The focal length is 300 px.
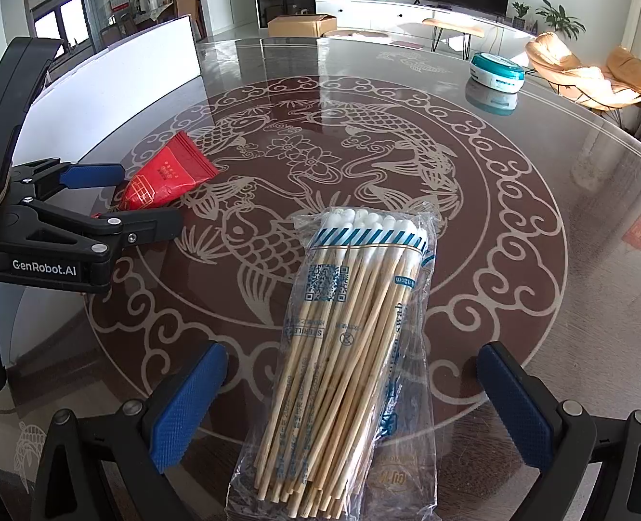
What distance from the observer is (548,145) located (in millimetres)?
202

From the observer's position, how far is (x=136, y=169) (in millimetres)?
219

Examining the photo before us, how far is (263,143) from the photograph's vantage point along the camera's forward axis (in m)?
0.215

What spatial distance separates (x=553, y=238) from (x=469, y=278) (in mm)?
74

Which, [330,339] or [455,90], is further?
[455,90]

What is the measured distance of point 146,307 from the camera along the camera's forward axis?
13.8 centimetres

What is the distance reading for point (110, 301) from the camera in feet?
0.465

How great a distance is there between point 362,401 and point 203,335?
79 mm

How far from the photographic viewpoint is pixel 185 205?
181 millimetres

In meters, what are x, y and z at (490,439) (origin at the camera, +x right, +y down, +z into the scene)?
(0.066, 0.073, 0.088)

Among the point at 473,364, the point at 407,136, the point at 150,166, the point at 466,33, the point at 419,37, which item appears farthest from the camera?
the point at 419,37

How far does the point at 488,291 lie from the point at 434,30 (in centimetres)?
277.5

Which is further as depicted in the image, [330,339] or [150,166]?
[150,166]

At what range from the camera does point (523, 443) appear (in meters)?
0.059

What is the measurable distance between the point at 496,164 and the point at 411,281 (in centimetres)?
14.6

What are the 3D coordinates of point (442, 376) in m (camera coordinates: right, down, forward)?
(0.049, 0.048, 0.107)

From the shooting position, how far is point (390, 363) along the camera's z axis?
0.097 m
